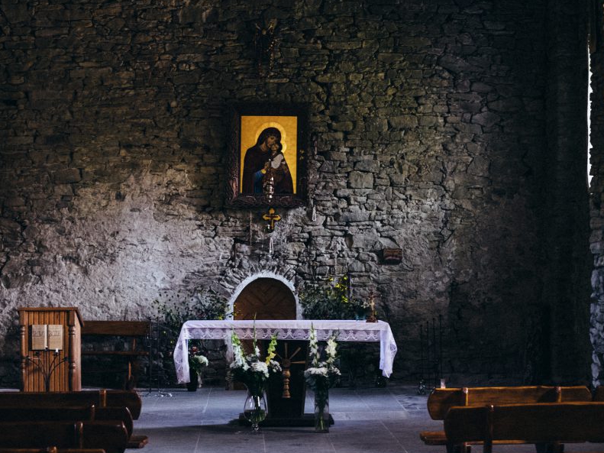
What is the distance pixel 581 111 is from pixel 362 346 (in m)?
3.80

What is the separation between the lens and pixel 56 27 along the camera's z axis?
8939mm

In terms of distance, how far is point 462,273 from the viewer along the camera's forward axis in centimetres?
909

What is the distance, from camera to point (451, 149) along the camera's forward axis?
9155 mm

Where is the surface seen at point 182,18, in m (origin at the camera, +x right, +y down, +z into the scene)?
(-1.52, -2.63, 9.02)

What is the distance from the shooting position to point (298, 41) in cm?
911

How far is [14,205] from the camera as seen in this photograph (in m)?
8.87

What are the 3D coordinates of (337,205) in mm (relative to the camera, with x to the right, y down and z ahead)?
(450, -260, 9092)

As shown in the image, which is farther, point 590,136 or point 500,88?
point 500,88

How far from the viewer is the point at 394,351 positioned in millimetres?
7225

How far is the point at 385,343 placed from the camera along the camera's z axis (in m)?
7.24

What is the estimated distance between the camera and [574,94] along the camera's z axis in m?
8.75

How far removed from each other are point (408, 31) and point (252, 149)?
8.11 feet

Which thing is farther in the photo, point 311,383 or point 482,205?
point 482,205

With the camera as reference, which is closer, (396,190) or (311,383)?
(311,383)

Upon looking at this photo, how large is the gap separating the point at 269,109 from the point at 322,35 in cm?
118

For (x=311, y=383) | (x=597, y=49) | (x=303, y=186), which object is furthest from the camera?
(x=303, y=186)

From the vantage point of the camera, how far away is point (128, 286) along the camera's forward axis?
8890 millimetres

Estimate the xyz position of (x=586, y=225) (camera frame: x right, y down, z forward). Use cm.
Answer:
(325, -1, 840)

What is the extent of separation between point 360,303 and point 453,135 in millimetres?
2426

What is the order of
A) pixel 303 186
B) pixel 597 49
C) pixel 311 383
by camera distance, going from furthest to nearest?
pixel 303 186 > pixel 597 49 > pixel 311 383

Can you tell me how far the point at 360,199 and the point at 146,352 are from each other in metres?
3.22

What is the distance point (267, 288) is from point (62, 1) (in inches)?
175
